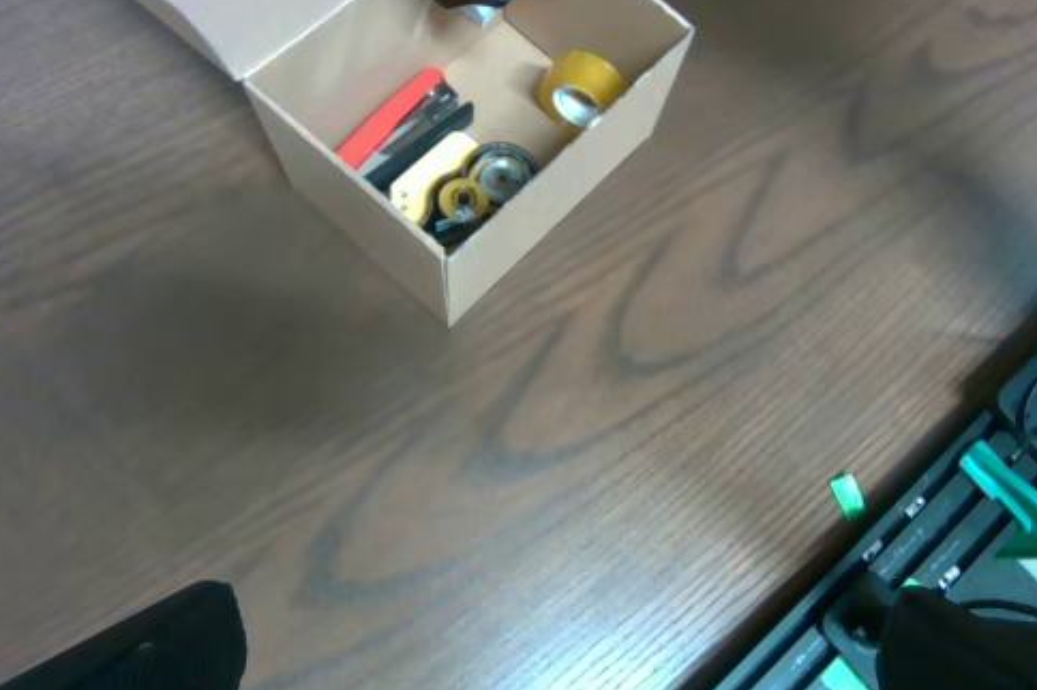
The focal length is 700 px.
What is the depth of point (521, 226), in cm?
37.9
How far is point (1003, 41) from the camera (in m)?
0.525
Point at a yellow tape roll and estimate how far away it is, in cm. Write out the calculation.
Position in the image: (581, 84)
Edges: (552, 117), (606, 62)
Span in the image = √((606 − 552)² + (117 − 62)²) = 77 px
True span ≈ 4.9 cm
Distance = focal length × true span ÷ span in the image = 700 × 4.9 ÷ 77 = 44.5 cm
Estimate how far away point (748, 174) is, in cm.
46.6
